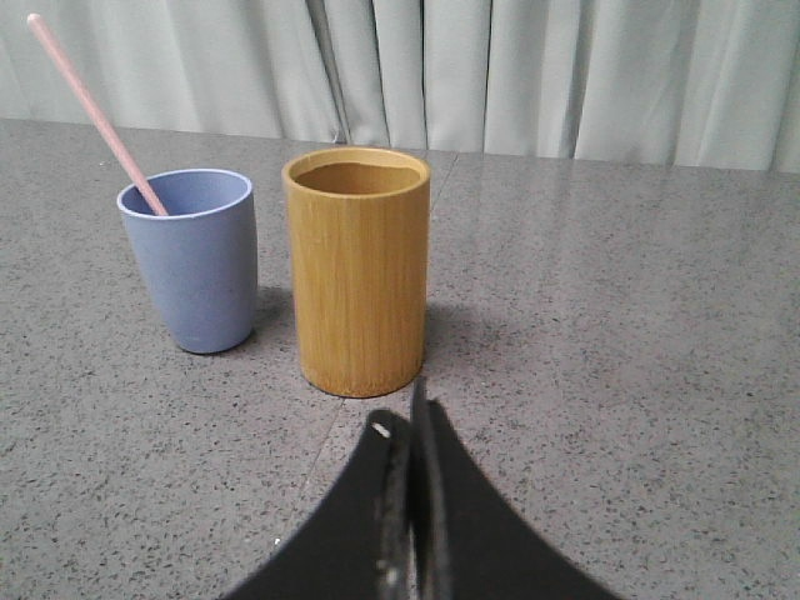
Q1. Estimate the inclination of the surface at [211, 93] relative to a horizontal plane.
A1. 88°

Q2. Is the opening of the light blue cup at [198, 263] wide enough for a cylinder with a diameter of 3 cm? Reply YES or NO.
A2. YES

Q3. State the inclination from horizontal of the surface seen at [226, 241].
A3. 86°

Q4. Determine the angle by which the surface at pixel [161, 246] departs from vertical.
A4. 5°

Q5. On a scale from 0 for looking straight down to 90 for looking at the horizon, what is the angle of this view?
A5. 58°

